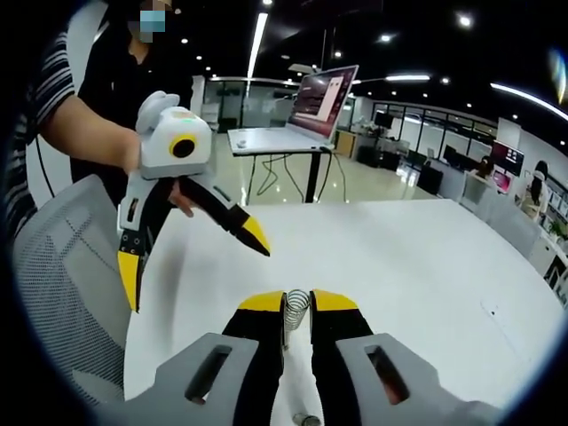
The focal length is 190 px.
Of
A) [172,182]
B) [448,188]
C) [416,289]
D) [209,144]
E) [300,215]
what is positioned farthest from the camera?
[448,188]

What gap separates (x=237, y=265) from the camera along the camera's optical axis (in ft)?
0.927

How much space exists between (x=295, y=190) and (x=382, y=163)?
3.090m

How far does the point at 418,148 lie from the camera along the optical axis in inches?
162.55

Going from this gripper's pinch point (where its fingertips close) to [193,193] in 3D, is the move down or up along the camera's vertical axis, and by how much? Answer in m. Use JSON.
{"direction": "up", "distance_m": 0.082}

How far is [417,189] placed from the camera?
3458 millimetres

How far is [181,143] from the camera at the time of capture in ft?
0.459

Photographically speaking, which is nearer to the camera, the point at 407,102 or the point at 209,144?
the point at 209,144

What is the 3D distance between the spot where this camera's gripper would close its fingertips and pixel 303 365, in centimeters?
10.9

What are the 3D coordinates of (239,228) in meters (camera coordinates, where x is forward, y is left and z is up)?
(0.206, 0.059, -0.020)

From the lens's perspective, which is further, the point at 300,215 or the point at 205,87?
the point at 205,87

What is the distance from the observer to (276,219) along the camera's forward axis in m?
0.419

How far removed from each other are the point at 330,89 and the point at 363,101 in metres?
5.650

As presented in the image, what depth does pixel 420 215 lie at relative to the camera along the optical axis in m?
0.526

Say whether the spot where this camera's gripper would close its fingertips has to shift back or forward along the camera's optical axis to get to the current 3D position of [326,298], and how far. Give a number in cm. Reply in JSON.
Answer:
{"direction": "back", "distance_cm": 3.0}

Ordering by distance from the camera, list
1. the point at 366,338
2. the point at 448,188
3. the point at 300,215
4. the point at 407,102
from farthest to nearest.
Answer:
1. the point at 407,102
2. the point at 448,188
3. the point at 300,215
4. the point at 366,338

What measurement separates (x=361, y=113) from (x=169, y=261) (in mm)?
6035

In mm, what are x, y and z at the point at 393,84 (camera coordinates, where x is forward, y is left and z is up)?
(3987, -2985, 3688)

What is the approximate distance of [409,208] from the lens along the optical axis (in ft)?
1.851

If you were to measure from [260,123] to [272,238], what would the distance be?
526.9 cm

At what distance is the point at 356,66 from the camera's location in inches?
14.73

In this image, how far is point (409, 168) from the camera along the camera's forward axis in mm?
4156

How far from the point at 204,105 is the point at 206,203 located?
5.752m

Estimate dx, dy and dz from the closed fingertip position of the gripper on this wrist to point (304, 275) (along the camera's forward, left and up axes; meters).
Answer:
(0.155, -0.017, -0.039)

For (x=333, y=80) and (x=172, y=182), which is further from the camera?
(x=333, y=80)

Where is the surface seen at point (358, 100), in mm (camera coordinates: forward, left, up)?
(4788, -2063, 3367)

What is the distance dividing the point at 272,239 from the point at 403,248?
0.935ft
